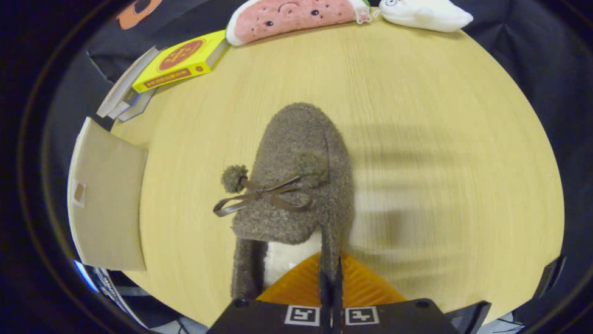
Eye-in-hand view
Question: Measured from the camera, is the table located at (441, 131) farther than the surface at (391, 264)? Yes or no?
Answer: yes

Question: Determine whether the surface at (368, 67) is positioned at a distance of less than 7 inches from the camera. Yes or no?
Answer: no

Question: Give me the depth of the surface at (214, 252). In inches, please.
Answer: 7.2 inches

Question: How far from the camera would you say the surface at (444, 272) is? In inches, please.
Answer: 4.3 inches

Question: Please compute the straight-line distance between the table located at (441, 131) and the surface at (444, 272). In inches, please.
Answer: 6.7 inches

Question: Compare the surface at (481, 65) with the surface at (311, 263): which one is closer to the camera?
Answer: the surface at (311, 263)

